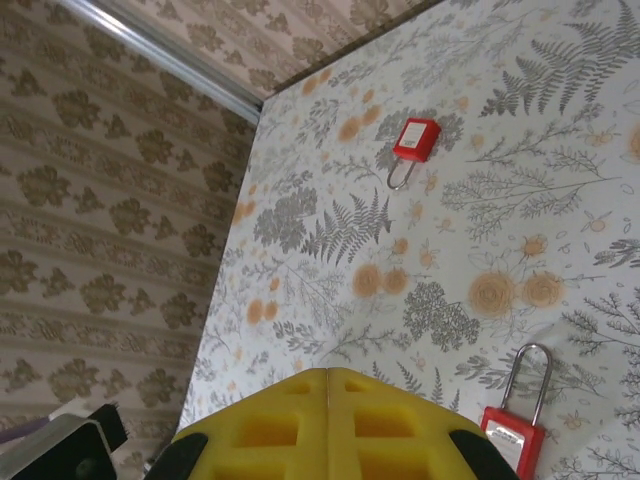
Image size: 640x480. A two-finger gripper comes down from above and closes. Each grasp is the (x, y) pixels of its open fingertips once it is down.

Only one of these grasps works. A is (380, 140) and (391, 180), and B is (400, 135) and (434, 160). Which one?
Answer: B

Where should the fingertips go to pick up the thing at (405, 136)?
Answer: [[391, 161], [428, 165]]

